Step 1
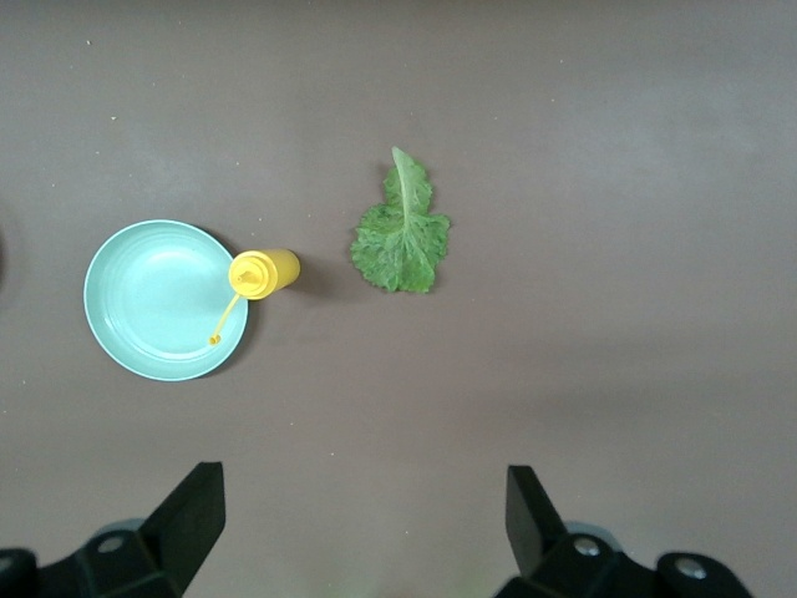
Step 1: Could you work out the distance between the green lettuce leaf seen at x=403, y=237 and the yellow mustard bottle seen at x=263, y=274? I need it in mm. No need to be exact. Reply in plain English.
From the green lettuce leaf seen at x=403, y=237 to the yellow mustard bottle seen at x=263, y=274 it is 196 mm.

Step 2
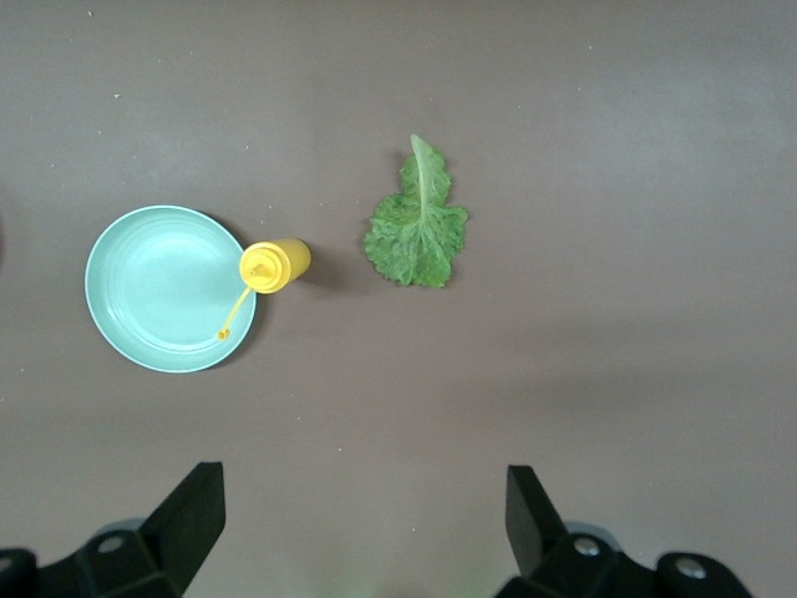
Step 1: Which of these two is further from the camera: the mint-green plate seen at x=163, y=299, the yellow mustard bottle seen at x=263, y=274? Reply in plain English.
Comparing how far the mint-green plate seen at x=163, y=299 and the yellow mustard bottle seen at x=263, y=274 are from the camera, the farther is the mint-green plate.

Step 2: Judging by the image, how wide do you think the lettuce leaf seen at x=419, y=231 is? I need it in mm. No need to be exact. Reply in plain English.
The width across the lettuce leaf seen at x=419, y=231 works out to 107 mm.

